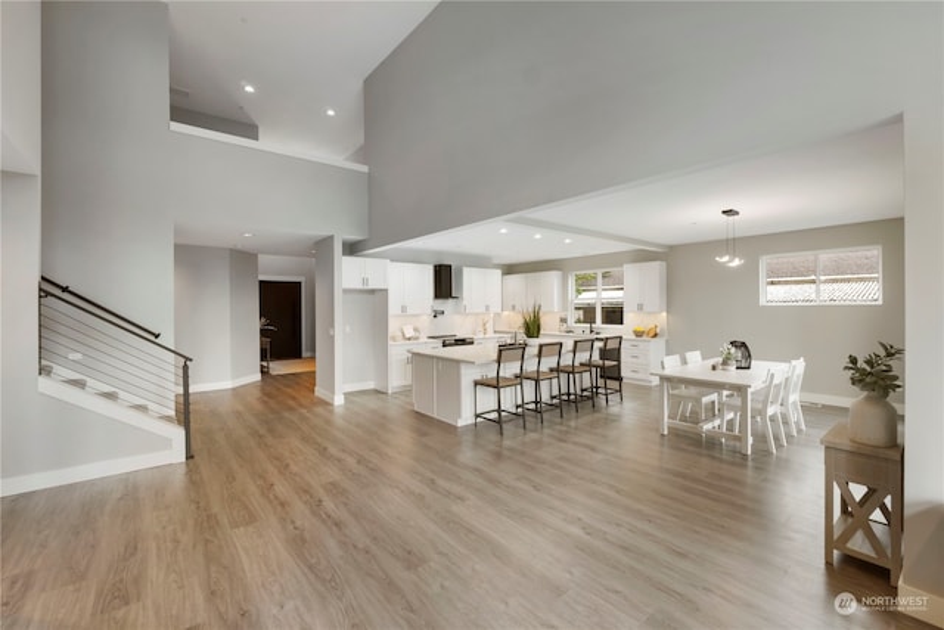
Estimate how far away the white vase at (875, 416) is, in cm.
232.0
